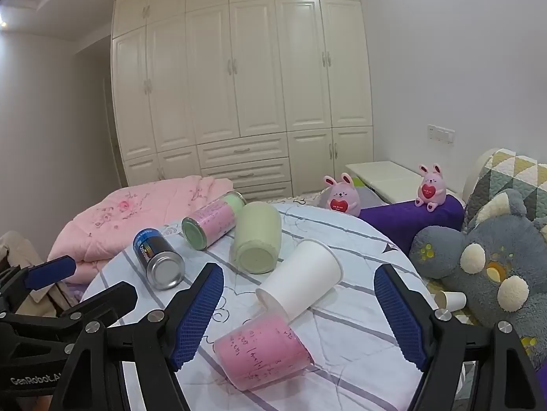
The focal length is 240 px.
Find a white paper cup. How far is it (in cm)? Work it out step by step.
Location: (312, 271)
Opposite edges: (282, 262), (318, 299)
Apparent size = sqrt((318 - 282)^2 + (299 - 262)^2) = 52 px
Actual size ≈ 5.9 cm
Depth = focal length * actual size / apparent size = 240 * 5.9 / 52 = 27.2 cm
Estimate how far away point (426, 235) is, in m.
0.72
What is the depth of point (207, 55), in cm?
164.7
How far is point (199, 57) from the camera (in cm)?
164.3
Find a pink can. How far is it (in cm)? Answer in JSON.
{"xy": [211, 221], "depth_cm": 41.2}
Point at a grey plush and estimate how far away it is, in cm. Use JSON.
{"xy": [503, 236], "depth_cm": 48.9}
